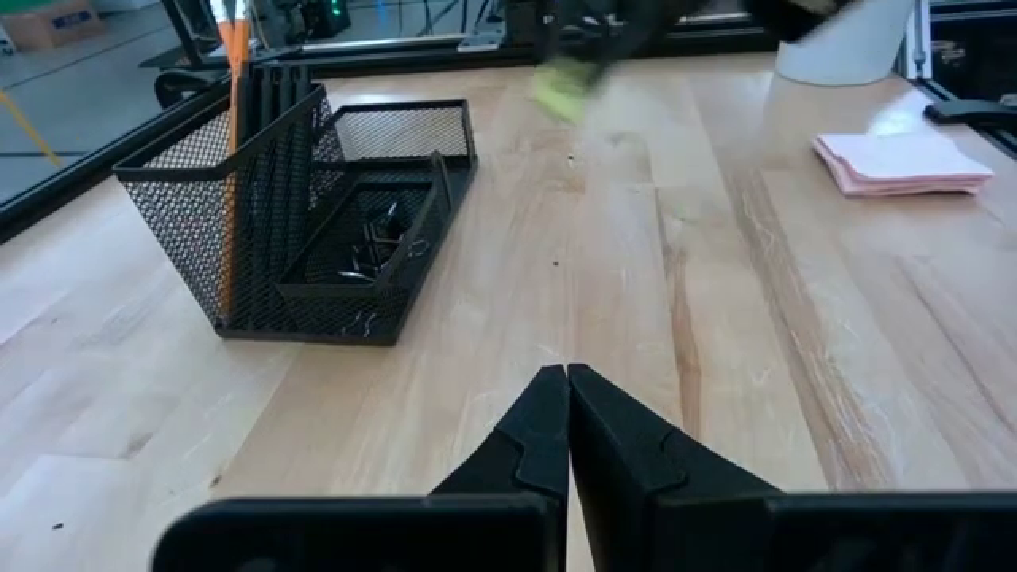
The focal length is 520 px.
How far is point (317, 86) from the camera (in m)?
0.285
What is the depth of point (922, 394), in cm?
20.1
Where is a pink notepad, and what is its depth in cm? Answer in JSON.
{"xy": [884, 166], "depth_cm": 31.4}
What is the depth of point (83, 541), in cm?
19.0
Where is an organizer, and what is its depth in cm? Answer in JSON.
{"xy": [259, 213], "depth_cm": 24.4}
